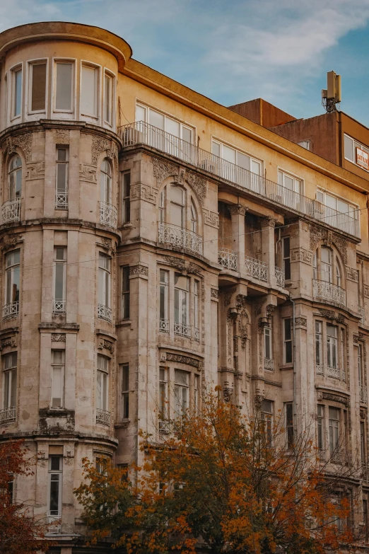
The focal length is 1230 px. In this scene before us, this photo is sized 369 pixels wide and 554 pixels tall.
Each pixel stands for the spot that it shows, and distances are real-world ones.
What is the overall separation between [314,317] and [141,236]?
13.5m

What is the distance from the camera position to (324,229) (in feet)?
216

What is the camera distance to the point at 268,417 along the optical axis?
61.2 meters

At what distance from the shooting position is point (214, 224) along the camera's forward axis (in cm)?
5847

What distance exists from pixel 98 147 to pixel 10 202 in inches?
175

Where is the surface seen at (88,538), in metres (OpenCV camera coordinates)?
(-3.76, 10.15, 48.03)

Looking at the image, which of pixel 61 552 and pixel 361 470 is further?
pixel 361 470

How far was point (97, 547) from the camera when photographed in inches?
1922

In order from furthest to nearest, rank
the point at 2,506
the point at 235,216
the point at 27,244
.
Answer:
the point at 235,216, the point at 27,244, the point at 2,506

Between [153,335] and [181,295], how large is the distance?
118 inches

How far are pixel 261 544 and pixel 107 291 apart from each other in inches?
516

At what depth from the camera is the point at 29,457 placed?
4816 cm

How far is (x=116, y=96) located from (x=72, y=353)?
1237cm

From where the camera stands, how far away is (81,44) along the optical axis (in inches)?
2108

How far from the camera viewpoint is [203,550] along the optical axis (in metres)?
52.3

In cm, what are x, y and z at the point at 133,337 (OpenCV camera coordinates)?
(-216, 257, 5269)

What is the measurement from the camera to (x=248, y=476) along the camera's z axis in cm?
4600

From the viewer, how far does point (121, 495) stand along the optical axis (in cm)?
4678

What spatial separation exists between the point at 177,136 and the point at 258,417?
45.8ft

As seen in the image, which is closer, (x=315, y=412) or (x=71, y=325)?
(x=71, y=325)

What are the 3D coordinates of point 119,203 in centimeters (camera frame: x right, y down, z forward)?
(-287, -327, 5484)

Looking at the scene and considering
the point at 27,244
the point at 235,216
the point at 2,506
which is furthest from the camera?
the point at 235,216

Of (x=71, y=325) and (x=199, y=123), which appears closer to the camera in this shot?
(x=71, y=325)
